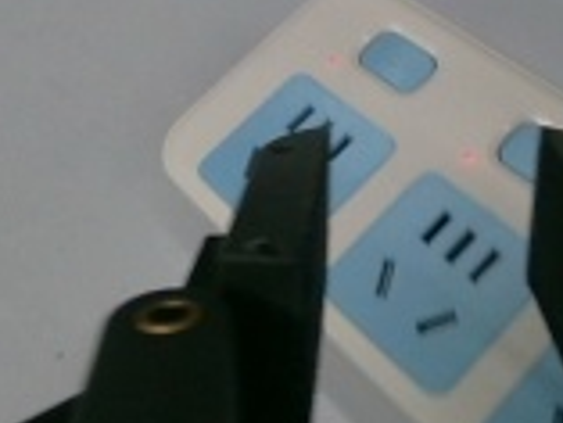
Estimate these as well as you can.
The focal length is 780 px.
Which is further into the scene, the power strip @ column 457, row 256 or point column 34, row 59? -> Of the power strip @ column 457, row 256 and point column 34, row 59, the camera is farther from point column 34, row 59.
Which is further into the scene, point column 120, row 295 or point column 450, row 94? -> Of point column 120, row 295 and point column 450, row 94, the camera is farther from point column 120, row 295.
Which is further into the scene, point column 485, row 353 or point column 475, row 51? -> Of point column 485, row 353 and point column 475, row 51, the camera is farther from point column 475, row 51.
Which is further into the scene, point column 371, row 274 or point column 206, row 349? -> Of point column 371, row 274 and point column 206, row 349, the camera is farther from point column 371, row 274.
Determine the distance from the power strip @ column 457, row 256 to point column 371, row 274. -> The direct distance between the power strip @ column 457, row 256 and point column 371, row 274 works out to 0.017m.
